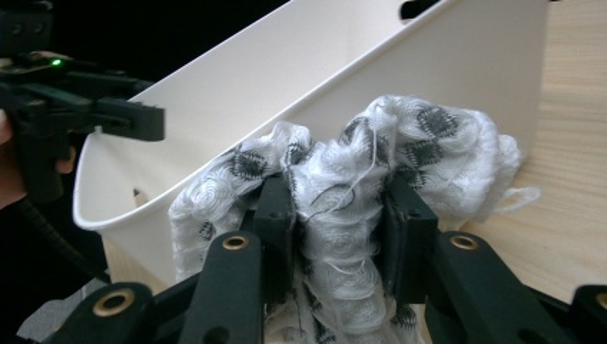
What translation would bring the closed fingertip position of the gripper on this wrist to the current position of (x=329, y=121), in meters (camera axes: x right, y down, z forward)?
(0.002, -0.026, 0.008)

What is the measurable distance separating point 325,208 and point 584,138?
0.246 metres

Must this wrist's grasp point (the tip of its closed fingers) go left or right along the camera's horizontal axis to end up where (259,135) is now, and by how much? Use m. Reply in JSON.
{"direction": "left", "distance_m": 0.023}

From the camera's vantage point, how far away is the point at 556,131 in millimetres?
236

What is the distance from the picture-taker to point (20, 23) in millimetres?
217

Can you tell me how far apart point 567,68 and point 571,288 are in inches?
8.89

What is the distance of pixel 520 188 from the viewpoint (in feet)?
0.687

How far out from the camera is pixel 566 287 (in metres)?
0.160

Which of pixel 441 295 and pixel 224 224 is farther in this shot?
pixel 224 224

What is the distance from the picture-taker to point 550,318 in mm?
48

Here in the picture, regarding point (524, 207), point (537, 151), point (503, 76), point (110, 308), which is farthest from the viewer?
point (537, 151)

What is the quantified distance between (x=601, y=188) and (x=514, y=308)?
206mm

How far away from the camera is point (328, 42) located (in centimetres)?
28.7

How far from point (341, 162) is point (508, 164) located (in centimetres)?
5.2

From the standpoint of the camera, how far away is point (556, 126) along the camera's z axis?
23.9 cm

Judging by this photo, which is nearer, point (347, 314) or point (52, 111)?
point (347, 314)

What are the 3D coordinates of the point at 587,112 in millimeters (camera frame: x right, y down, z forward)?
(219, -45, 237)

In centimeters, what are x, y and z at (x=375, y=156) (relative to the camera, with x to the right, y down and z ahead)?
(1.8, -0.4, 7.9)

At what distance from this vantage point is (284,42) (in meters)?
0.272

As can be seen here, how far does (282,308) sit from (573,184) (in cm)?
21.4

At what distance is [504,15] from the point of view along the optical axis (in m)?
0.152

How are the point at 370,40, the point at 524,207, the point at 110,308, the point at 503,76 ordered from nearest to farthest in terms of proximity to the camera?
the point at 110,308 < the point at 503,76 < the point at 524,207 < the point at 370,40

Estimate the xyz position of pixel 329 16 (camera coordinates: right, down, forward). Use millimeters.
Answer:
(24, -140, 281)

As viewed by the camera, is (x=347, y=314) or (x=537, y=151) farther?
(x=537, y=151)

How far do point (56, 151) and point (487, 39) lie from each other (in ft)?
0.971

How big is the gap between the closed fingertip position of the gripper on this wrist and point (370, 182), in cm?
3.5

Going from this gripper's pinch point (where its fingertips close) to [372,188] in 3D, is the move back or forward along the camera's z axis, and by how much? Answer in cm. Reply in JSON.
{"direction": "back", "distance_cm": 3.3}
